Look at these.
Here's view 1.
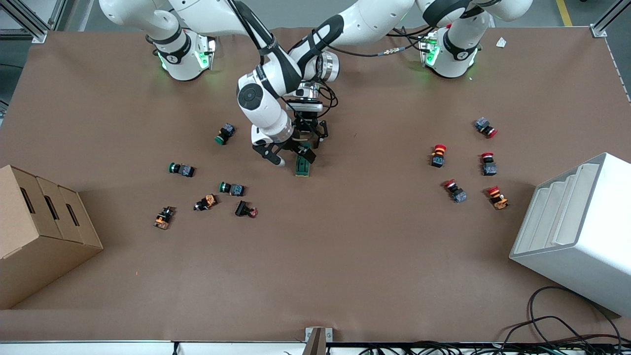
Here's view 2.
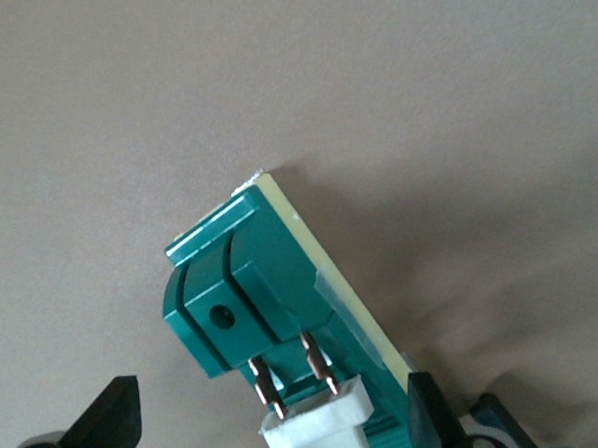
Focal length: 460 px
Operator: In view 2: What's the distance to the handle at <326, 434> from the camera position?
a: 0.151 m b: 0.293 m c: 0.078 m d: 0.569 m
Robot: a: 0.151 m
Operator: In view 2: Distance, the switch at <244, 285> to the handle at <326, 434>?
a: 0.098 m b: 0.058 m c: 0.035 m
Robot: b: 0.058 m
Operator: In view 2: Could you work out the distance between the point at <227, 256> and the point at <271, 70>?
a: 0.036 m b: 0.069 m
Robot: b: 0.069 m
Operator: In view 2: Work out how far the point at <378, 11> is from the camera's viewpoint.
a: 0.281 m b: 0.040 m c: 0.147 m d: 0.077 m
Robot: c: 0.147 m
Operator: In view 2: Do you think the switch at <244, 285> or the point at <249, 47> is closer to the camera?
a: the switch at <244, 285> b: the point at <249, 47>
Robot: a: the switch at <244, 285>
